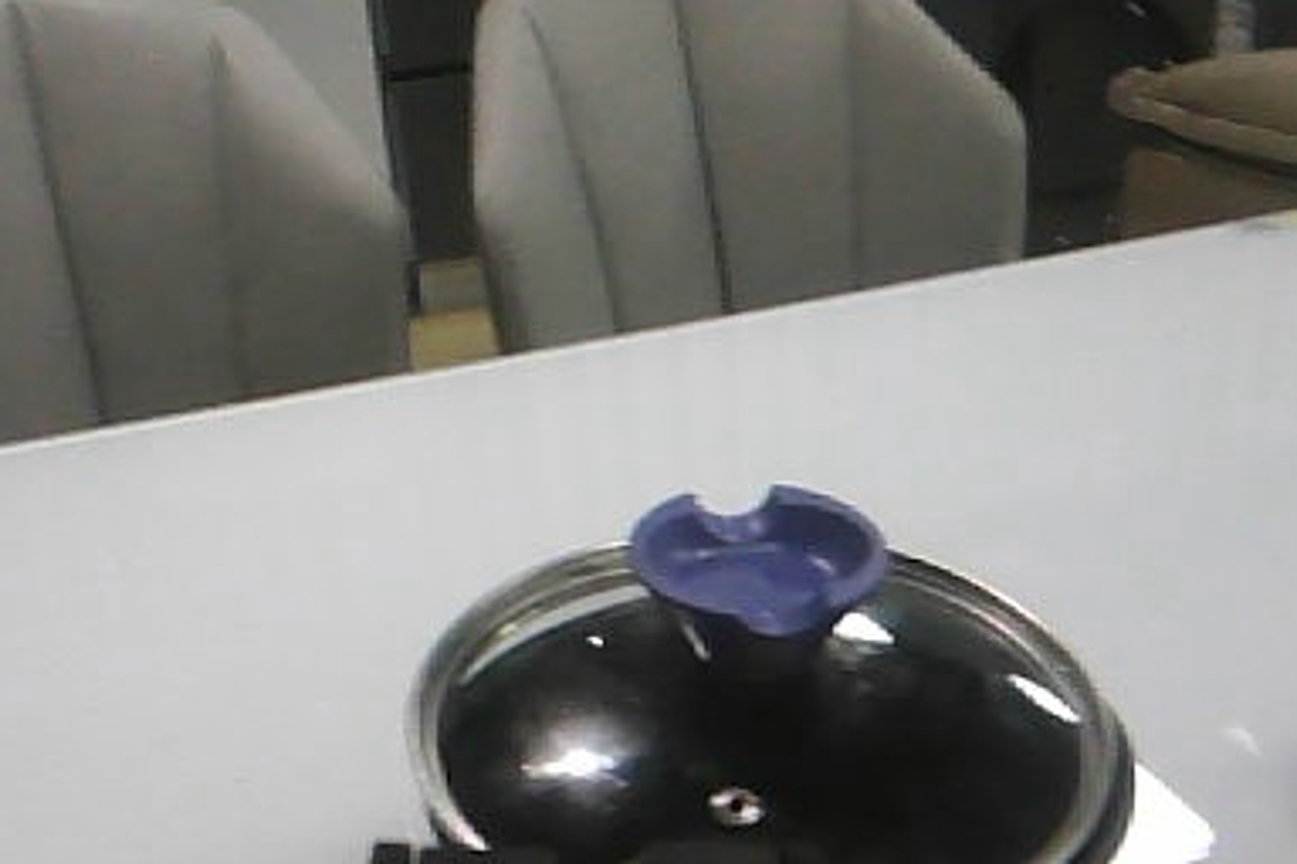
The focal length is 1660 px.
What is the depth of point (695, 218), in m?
1.44
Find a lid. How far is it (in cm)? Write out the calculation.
Position in the image: (756, 672)
Endpoints: (422, 680), (1118, 737)
Apparent size = √((1118 - 422)² + (737 - 680)²) = 698 px
True size ≈ 17.0 cm
Depth = focal length · true size / apparent size = 1660 · 17.0 / 698 = 40.4 cm
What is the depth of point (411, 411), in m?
0.87
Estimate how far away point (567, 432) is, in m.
0.84
